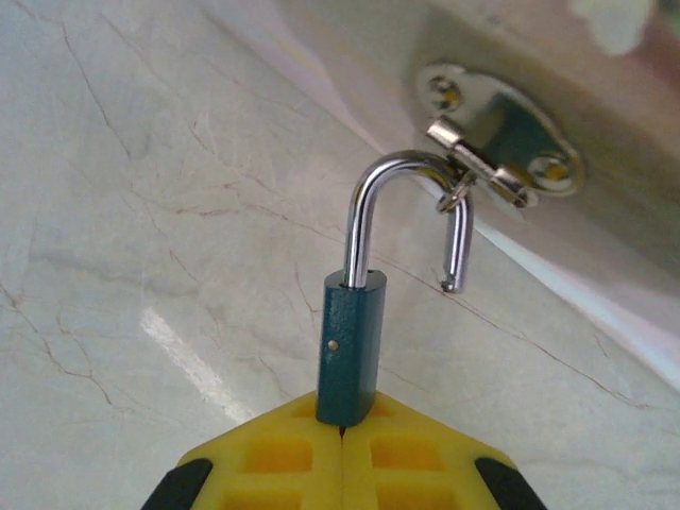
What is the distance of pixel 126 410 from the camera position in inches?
5.38

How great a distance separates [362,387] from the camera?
2.88 inches

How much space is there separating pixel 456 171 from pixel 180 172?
0.333 ft

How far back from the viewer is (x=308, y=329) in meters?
0.13

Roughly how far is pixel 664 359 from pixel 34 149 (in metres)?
0.21

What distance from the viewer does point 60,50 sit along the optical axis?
15.2 cm

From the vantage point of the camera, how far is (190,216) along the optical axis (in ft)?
0.45

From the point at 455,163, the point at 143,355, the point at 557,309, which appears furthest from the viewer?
the point at 143,355

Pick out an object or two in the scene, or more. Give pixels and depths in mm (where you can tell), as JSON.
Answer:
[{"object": "padlock", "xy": [349, 342], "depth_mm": 71}, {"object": "shackle", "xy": [361, 244], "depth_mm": 70}, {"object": "hasp", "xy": [499, 133]}]

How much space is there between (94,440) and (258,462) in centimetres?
9.8

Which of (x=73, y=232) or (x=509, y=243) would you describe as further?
(x=73, y=232)

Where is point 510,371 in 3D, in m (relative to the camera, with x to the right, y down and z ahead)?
(0.050, 0.033, 0.118)

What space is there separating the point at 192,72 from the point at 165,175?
0.121 ft

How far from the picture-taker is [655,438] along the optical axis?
11.0cm

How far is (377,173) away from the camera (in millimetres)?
69

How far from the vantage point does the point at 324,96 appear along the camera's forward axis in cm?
13.1

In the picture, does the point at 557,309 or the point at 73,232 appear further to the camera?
the point at 73,232

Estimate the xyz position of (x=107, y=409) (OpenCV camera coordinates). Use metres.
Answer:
(-0.076, 0.051, 0.138)
